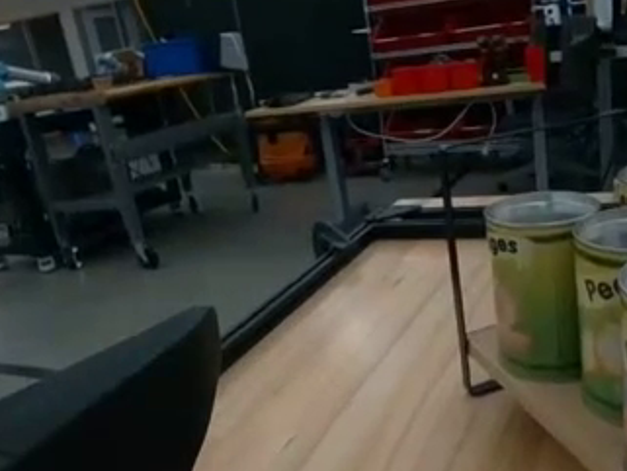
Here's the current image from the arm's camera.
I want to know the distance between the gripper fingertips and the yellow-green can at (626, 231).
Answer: Close to 9.4 in.
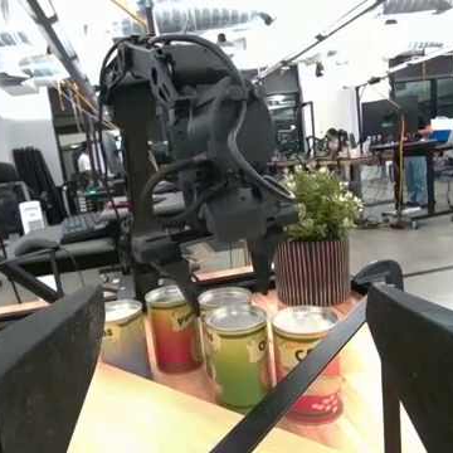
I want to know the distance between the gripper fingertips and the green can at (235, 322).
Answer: Close to 13.2 in.
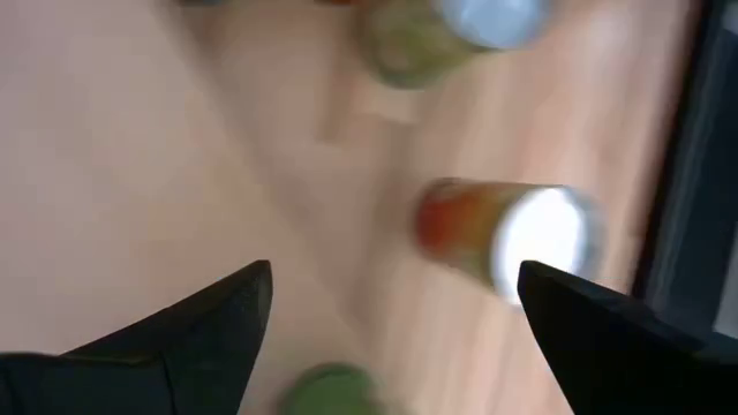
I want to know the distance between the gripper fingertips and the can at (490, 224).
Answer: Close to 3.9 in.
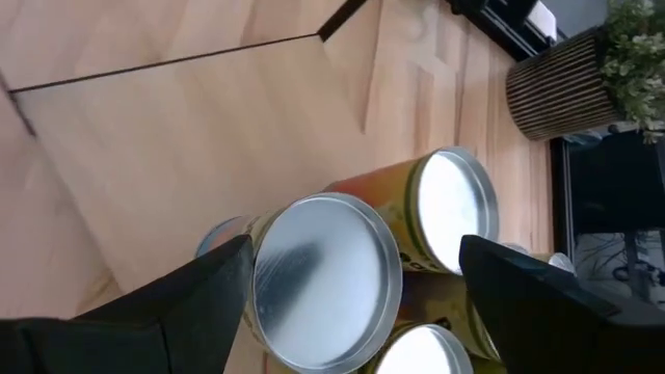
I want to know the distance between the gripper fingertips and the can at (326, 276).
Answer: Close to 1.0 in.
